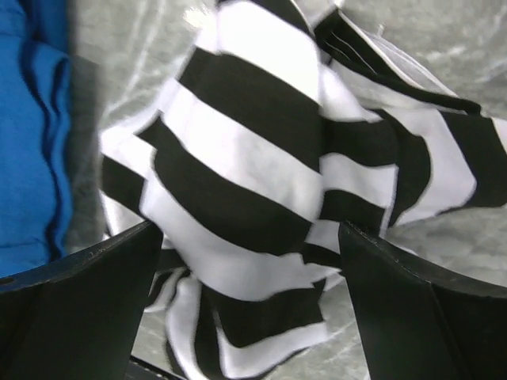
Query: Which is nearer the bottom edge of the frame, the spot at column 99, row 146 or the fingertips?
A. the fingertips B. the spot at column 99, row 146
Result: A. the fingertips
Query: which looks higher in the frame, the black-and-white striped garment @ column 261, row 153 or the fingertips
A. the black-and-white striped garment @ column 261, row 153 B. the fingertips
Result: A. the black-and-white striped garment @ column 261, row 153
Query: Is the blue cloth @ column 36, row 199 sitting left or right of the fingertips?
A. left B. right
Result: A. left
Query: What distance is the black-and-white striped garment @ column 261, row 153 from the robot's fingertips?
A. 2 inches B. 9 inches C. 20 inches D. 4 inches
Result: A. 2 inches
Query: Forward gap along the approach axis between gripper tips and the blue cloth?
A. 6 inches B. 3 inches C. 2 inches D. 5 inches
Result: C. 2 inches
